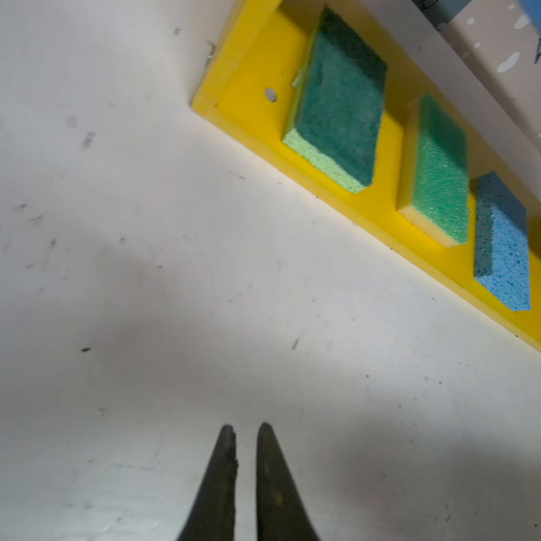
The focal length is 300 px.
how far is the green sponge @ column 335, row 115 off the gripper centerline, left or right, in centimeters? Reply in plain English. Roughly 6.1 cm right.
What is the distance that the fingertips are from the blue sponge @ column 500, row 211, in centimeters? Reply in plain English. Close to 36.1 cm.
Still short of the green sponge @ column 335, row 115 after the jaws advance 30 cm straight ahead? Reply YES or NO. NO
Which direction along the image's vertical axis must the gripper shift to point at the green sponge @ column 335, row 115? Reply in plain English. The answer is up.
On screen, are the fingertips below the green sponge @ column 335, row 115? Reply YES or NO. YES.
